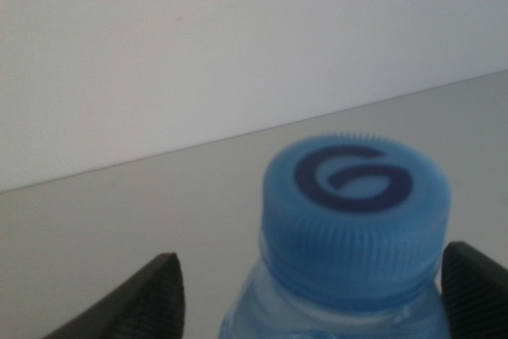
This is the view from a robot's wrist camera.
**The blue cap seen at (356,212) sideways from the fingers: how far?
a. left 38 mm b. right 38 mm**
b

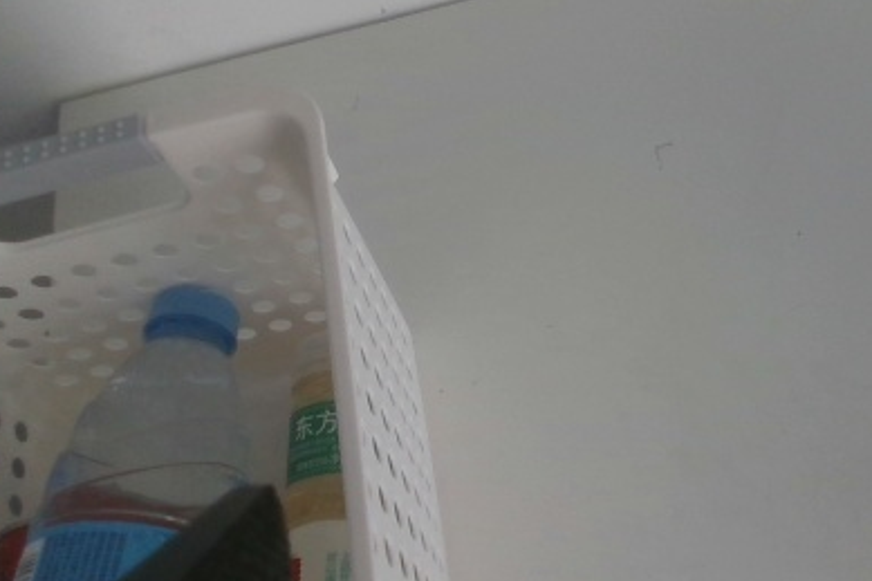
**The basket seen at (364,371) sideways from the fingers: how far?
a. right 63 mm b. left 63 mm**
b

